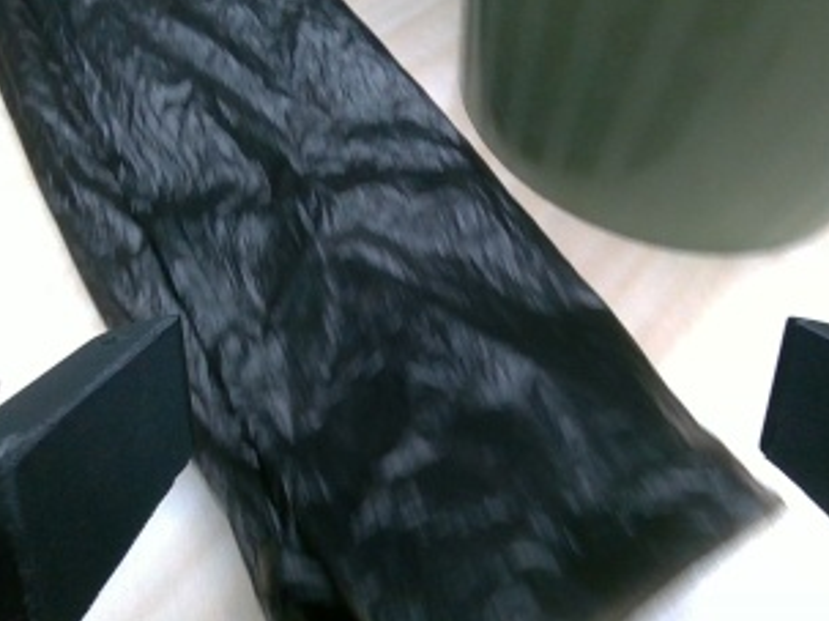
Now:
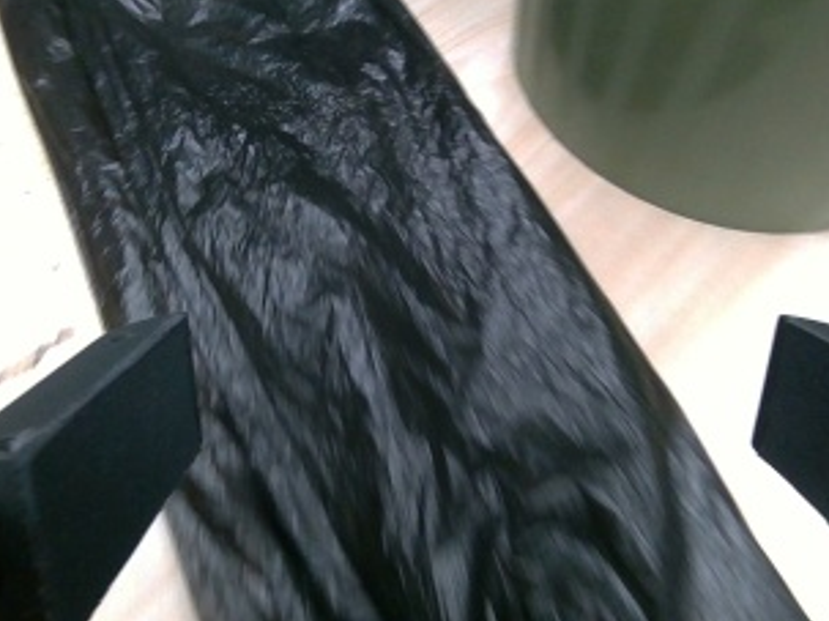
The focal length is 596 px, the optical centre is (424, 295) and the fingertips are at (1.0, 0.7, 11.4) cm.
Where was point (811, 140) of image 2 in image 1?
[753, 164]
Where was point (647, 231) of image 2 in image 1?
[599, 257]
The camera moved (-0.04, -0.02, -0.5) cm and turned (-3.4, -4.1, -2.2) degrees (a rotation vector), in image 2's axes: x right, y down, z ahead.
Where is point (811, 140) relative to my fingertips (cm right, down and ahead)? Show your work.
Same point in image 1: (753, 164)
Lens distortion: small, but the parallax is too slight for a reliable depth
Depth ≈ 15.2 cm
Right of the camera = (x - centre x) × depth / focal length = (811 - 424) × 15.2 / 596 = 9.9 cm
Down from the camera = (y - centre y) × depth / focal length = (140 - 295) × 15.2 / 596 = -4.0 cm
Offset = (right, down, depth) - fingertips = (9.9, -4.0, 15.2) - (1.0, 0.7, 11.4) = (8.9, -4.7, 3.8) cm
Would the fingertips close on that exact spot? no
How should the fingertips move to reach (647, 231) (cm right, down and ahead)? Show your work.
Same point in image 1: (599, 257)
Lens distortion: small
Corrected for the turn = (599, 257) rotated by (3.4, 4.1, 2.2) degrees = (650, 228)
Parallax in x = 650 - 647 = 3 px, too small to triangulate
Depth ≈ 19.2 cm
Right of the camera = (x - centre x) × depth / focal length = (647 - 424) × 19.2 / 596 = 7.2 cm
Down from the camera = (y - centre y) × depth / focal length = (231 - 295) × 19.2 / 596 = -2.1 cm
Offset = (right, down, depth) - fingertips = (7.2, -2.1, 19.2) - (1.0, 0.7, 11.4) = (6.2, -2.8, 7.8) cm
Would the fingertips close on that exact spot? no
